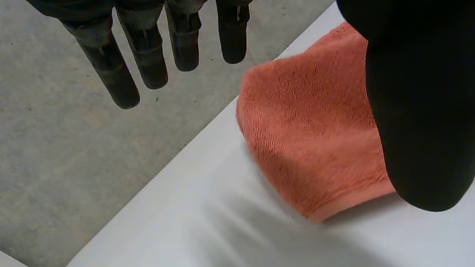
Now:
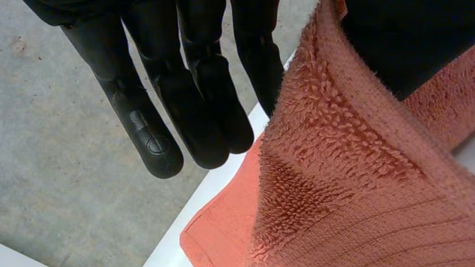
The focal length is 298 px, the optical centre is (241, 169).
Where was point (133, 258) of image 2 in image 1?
[77, 232]
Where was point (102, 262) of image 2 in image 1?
[37, 232]
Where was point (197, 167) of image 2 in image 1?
[170, 142]
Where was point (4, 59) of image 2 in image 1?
out of view
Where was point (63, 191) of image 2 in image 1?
[1, 139]
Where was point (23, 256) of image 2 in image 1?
out of view
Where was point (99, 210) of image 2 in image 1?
[45, 171]
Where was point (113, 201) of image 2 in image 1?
[65, 162]
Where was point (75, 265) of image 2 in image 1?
[0, 231]
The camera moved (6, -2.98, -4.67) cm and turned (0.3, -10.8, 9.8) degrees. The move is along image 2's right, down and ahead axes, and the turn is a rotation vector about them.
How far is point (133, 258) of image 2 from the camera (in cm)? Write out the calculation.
In image 1: (77, 232)
Lens distortion: small
Without the rotation = (77, 232) rotated by (-0.3, 10.8, -9.8) degrees = (155, 249)
Shift in x = 155 - 133 = 22 px
Pixels from centre = 155 - 241 = -86 px
Depth = (focal length · move right - pixels from centre · move ahead) / shift = (298 · 6 - (-86) · (-4.67)) / 22 = (1788 - 401.62) / 22 = 1386.38 / 22 = 63.0 cm
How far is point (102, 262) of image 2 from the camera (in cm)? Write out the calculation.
In image 1: (37, 232)
Lens distortion: small
Without the rotation = (37, 232) rotated by (-0.3, 10.8, -9.8) degrees = (122, 254)
Shift in x = 122 - 102 = 20 px
Pixels from centre = 122 - 241 = -119 px
Depth = (focal length · move right - pixels from centre · move ahead) / shift = (298 · 6 - (-119) · (-4.67)) / 20 = (1788 - 555.73) / 20 = 1232.27 / 20 = 61.6 cm
